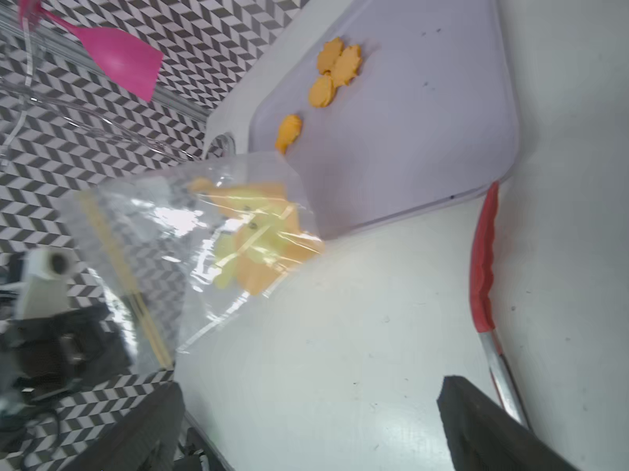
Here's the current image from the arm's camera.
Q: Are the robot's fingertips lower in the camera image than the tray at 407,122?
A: yes
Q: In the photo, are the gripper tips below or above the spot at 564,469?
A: above
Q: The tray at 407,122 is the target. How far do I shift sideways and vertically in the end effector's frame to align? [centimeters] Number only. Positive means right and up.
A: 10.2, 7.2
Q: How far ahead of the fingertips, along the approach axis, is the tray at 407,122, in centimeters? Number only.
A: 20.0
